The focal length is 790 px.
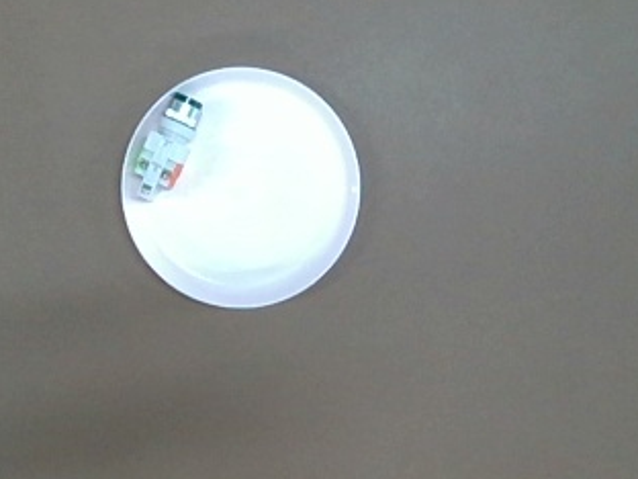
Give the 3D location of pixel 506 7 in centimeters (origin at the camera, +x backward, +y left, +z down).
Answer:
(-63.2, -14.2, -17.7)

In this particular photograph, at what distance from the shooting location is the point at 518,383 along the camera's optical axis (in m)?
0.66

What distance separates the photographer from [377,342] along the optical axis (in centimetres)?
64.5

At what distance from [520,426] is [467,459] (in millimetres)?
51

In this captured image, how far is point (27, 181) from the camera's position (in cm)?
61.5

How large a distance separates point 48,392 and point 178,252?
160mm

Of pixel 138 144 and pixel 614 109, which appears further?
pixel 614 109

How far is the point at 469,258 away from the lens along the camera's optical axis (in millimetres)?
645

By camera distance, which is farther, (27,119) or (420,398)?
(420,398)

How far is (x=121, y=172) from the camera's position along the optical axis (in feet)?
2.03

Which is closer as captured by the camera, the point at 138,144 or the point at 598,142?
the point at 138,144

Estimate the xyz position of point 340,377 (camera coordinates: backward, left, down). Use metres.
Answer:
(-0.645, -0.017, 0.113)

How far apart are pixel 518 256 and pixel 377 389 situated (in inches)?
6.10

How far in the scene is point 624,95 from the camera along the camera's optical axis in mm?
644

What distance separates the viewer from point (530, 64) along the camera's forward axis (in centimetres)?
63.7

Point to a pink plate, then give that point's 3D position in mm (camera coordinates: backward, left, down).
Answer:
(270, 234), at (-628, 39, -4)

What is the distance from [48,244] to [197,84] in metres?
0.17

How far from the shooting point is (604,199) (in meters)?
0.65
